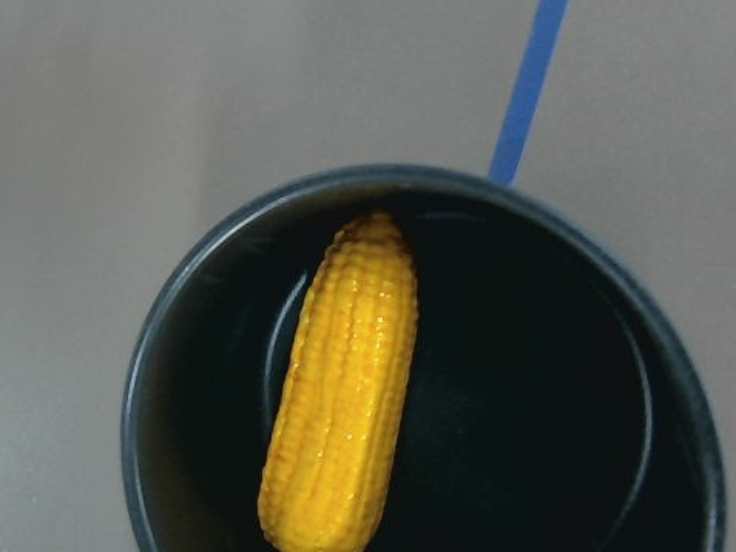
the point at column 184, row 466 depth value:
0.26 m
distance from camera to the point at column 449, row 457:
0.29 m
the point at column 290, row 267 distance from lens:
0.28 m
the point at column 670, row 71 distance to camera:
0.26 m
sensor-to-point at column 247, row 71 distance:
0.30 m
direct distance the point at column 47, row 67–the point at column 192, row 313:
0.18 m
